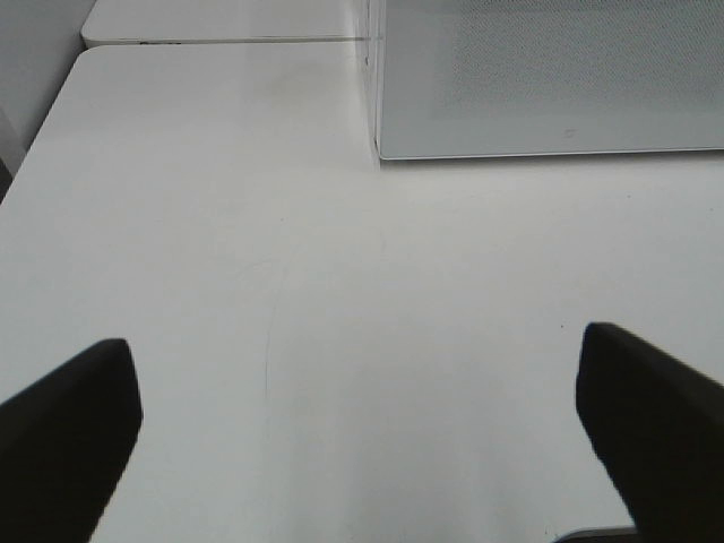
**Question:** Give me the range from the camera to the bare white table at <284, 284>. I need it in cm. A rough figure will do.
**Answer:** It's about 45 centimetres away.

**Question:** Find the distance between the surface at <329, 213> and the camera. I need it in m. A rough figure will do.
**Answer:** Somewhere near 0.50 metres.

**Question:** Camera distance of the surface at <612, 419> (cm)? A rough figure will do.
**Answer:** Roughly 11 centimetres.

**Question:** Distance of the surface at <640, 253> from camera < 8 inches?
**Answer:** no

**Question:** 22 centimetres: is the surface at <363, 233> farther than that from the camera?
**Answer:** yes

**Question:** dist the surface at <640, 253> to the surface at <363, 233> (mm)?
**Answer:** Straight line: 231 millimetres.

